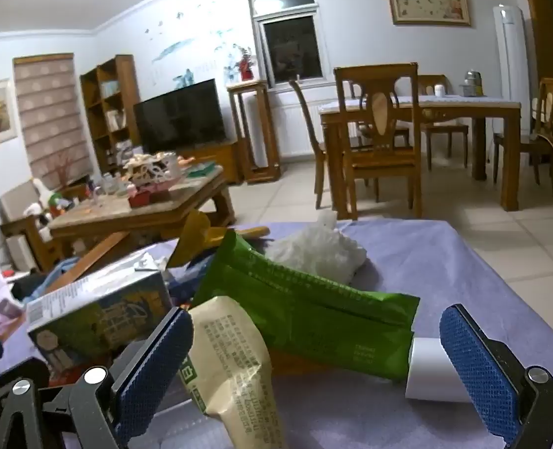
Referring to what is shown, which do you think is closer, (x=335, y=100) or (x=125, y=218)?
(x=125, y=218)

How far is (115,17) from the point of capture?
10.177ft

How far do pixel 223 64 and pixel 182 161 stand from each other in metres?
1.805

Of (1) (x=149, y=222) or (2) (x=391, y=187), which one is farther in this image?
(2) (x=391, y=187)

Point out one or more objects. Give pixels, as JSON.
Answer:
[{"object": "green bag", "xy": [310, 308]}, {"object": "white tissue wad", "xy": [320, 249]}, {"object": "beige wrapper", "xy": [235, 372]}, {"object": "cup", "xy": [431, 372]}]

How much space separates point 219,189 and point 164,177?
408 mm

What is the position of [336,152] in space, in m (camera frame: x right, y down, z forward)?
(0.384, -0.469, 1.941)

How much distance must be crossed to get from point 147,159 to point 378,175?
1725mm

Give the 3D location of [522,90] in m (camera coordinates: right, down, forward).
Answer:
(2.532, -1.460, 2.222)

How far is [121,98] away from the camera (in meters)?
3.281

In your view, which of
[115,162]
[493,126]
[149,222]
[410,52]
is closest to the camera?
[149,222]

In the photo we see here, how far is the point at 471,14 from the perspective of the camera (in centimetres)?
234.0

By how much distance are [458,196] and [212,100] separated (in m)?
2.654

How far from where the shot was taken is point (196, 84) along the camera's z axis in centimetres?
311.7

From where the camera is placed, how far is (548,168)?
2111 millimetres

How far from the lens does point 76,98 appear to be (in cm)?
315.5

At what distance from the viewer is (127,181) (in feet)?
7.087

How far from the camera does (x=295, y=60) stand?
10.506 ft
